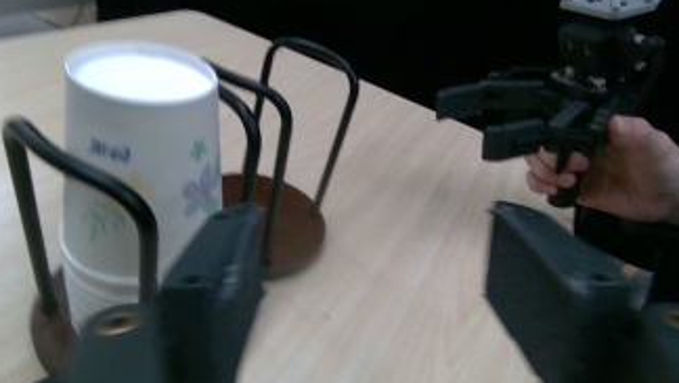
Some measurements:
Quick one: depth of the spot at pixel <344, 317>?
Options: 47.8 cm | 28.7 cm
28.7 cm
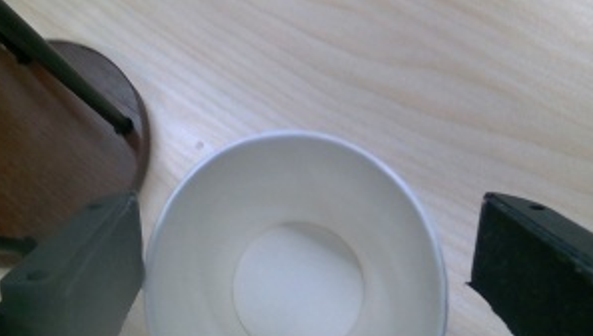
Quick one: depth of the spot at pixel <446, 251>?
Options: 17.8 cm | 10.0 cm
17.8 cm
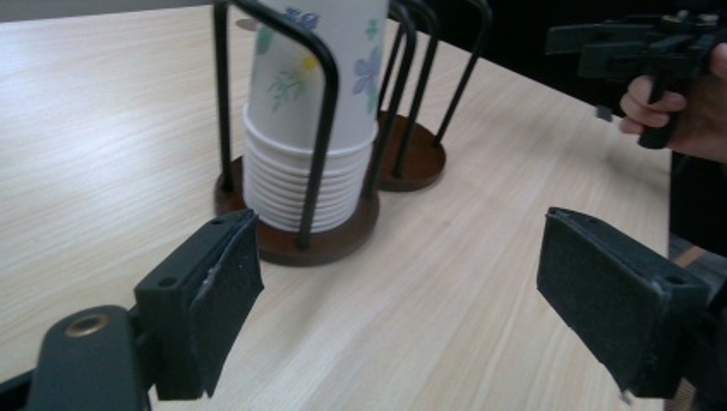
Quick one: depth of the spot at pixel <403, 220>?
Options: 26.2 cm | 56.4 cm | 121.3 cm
26.2 cm
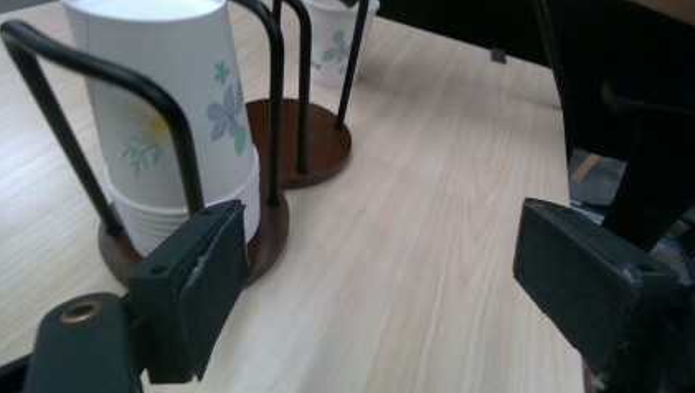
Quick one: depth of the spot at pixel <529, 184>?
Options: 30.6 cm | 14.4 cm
30.6 cm
